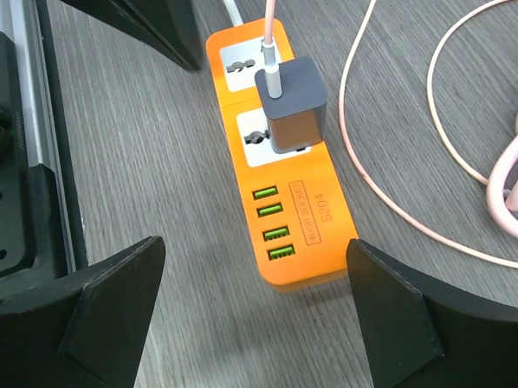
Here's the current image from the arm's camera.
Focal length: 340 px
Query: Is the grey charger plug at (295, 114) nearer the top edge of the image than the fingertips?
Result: yes
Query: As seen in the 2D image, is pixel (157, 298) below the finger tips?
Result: yes
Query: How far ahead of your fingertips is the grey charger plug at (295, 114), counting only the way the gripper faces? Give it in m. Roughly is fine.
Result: about 0.04 meters
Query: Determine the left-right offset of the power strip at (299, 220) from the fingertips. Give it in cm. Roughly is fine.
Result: right 2 centimeters
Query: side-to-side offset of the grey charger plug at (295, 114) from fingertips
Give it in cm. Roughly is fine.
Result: right 2 centimeters
